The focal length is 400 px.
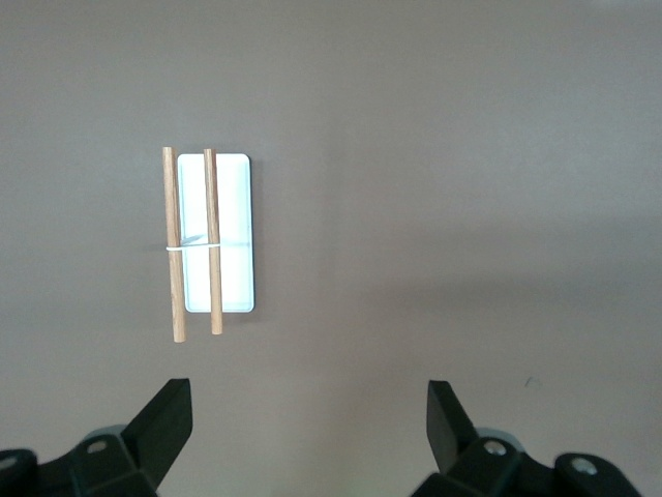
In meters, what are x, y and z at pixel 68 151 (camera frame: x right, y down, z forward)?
(-0.399, -0.152, 0.597)

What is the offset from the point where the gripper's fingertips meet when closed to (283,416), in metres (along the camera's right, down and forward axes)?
(-0.072, 0.207, 0.493)

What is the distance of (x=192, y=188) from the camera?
1.973ft

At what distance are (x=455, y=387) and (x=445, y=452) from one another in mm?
572

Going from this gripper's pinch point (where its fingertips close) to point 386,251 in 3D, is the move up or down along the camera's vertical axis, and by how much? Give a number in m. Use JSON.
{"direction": "up", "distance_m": 0.065}

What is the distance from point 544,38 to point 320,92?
33.9 cm

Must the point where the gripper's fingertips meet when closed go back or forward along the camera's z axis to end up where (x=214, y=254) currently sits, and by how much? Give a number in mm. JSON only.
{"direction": "forward", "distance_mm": 370}

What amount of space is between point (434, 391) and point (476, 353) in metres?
0.54

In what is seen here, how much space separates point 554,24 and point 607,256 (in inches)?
14.16

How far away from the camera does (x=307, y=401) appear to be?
2.147 feet

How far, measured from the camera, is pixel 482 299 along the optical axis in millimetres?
635

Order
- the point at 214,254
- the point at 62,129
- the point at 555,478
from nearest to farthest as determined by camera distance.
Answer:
1. the point at 555,478
2. the point at 214,254
3. the point at 62,129

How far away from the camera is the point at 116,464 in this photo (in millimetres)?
101

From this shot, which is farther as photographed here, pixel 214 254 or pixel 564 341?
pixel 564 341

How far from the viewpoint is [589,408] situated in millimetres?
662

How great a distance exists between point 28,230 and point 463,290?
68.2 cm

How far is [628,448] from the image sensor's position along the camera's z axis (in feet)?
2.20

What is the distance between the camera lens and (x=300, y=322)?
0.64 metres

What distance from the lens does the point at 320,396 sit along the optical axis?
653 mm

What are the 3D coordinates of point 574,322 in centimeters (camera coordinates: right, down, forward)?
(38.8, 11.2, 64.2)

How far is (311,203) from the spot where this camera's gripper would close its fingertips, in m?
0.47

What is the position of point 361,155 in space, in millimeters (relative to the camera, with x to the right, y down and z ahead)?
(41, -146, 603)

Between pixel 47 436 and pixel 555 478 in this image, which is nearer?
pixel 555 478

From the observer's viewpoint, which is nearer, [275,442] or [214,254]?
[214,254]

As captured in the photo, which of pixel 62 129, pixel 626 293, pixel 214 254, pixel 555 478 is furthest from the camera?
pixel 626 293

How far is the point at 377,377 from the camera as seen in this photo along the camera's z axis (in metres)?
0.65

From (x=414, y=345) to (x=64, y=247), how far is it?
0.57 meters
